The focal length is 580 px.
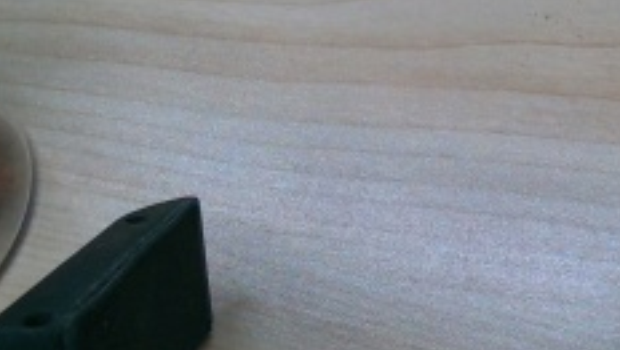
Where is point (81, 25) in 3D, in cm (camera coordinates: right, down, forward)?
(-5.1, -3.4, 14.3)

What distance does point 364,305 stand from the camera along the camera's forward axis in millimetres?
102

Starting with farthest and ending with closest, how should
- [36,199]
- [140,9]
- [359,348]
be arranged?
[140,9] → [36,199] → [359,348]

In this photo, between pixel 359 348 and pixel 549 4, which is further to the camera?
pixel 549 4

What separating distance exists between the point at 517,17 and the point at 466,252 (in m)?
0.06

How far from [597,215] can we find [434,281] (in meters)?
0.03

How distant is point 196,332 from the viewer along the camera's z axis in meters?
0.09

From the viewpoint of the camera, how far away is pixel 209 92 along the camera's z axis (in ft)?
0.42

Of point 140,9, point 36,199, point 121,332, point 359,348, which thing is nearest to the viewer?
point 121,332

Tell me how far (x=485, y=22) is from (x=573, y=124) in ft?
0.11

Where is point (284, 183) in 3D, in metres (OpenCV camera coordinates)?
(-0.004, 0.002, 0.116)

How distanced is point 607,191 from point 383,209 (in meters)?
0.04

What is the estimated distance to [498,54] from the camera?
0.12 metres

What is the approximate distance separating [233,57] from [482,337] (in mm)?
80

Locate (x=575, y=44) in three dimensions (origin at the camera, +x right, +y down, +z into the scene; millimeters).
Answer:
(59, -29, 123)

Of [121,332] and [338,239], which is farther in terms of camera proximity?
[338,239]

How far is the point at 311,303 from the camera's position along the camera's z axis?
0.340ft

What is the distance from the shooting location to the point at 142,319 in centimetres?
7.3

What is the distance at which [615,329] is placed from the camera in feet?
0.30

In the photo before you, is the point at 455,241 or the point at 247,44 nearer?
the point at 455,241

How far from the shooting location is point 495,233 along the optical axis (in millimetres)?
104

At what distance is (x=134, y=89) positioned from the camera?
132 millimetres

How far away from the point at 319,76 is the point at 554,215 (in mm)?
57
